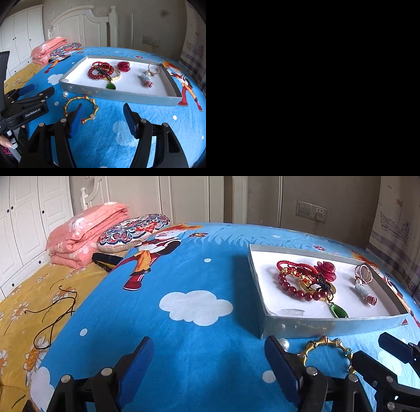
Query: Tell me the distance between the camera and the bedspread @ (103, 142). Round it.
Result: 10 cm
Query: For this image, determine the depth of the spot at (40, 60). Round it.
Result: 81 cm
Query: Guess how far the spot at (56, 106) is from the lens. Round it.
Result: 15 cm
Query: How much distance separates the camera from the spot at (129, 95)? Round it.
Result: 14 cm
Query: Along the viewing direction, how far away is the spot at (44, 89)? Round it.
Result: 20 cm
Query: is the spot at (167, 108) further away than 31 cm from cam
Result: Nope
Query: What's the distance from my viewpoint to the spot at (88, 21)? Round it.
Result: 72 cm
